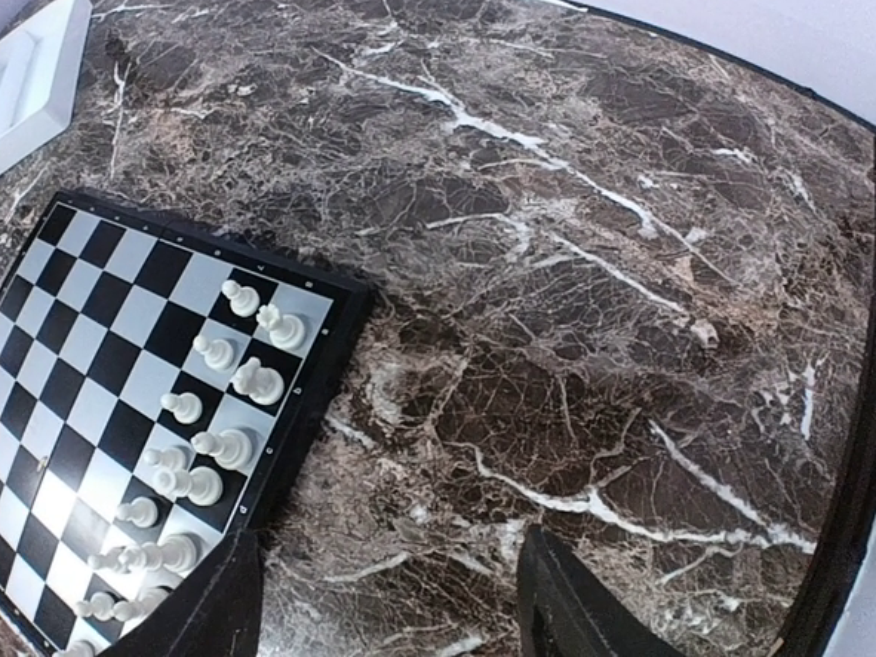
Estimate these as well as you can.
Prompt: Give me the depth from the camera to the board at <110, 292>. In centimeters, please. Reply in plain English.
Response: Estimated at 28.5 centimetres.

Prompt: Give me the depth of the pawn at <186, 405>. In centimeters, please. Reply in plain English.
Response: Estimated at 23.5 centimetres.

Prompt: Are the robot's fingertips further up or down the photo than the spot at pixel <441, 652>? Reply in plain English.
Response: The robot's fingertips are further up in the photo.

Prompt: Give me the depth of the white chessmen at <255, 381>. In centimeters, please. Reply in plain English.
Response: Estimated at 21.9 centimetres.

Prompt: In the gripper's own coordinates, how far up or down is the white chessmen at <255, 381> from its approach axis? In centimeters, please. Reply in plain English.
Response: Move the gripper 3.9 centimetres down.

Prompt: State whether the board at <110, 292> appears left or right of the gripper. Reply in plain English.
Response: Left, I think.

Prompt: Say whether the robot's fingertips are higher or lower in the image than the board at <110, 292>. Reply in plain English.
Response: In the image, the robot's fingertips appear lower than the board at <110, 292>.

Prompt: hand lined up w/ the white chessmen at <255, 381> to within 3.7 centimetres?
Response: no

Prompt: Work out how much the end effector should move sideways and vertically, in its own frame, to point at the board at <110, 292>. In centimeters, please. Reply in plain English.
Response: The gripper should go 17.4 centimetres left and 3.0 centimetres down.

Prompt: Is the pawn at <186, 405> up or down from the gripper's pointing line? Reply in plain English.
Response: In the gripper frame, pointing straight at the pawn at <186, 405> requires the gripper to move down.

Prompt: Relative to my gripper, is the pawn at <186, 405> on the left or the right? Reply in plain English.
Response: Left for the pawn at <186, 405>.

